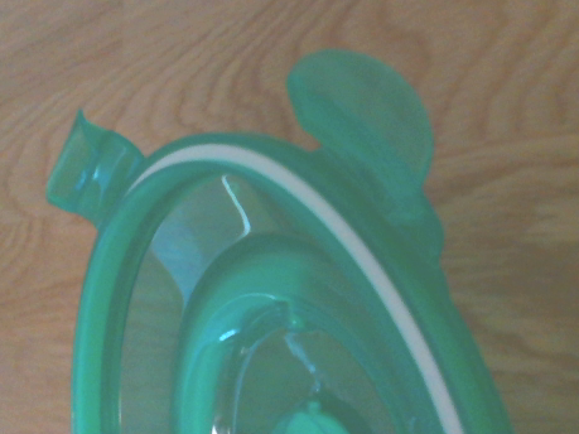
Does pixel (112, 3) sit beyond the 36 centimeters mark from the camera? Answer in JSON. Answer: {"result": false}
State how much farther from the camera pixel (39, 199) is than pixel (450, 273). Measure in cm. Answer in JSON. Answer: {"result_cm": 13.9}
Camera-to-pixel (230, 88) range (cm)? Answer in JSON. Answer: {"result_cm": 21.2}
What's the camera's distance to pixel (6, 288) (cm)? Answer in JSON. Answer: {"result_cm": 31.1}
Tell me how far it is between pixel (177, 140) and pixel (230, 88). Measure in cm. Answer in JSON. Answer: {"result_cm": 2.3}
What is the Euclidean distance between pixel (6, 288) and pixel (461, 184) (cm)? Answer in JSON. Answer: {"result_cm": 21.8}
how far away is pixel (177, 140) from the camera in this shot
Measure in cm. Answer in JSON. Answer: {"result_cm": 22.2}
